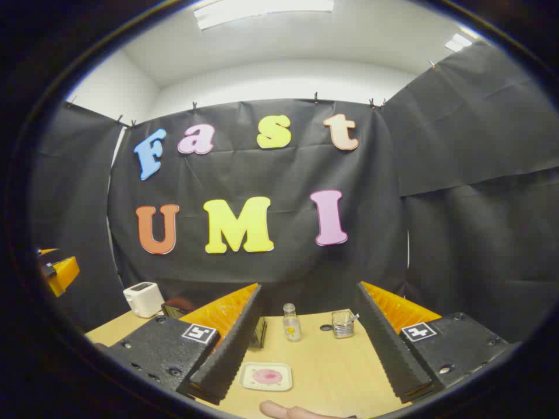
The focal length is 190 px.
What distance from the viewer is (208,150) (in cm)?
94.2

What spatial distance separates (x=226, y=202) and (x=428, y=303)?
1194 mm

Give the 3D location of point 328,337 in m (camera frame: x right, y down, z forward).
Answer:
(0.162, 0.554, 0.531)

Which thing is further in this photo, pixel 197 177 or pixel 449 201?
pixel 197 177

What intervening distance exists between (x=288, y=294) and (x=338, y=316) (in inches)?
12.74

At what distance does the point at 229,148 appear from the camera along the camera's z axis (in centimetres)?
94.8

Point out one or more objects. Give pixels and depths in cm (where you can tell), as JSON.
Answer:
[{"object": "spoon", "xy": [356, 316]}, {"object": "oven", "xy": [259, 333], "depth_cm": 52.6}, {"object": "glass bottle", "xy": [291, 322]}, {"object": "white appliance", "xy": [142, 298]}]

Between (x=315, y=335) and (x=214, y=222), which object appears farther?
(x=214, y=222)

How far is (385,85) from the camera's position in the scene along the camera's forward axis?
1122mm

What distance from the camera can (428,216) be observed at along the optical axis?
673 mm

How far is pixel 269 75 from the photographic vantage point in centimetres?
119.0

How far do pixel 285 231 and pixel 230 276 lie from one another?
383mm

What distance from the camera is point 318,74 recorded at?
1.20 meters

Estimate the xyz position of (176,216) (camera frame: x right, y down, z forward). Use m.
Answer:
(-0.567, 0.037, 0.911)

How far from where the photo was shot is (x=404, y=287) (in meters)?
0.80

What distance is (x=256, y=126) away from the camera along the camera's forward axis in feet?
3.14

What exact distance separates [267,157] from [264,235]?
44.9cm

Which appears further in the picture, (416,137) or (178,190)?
(178,190)
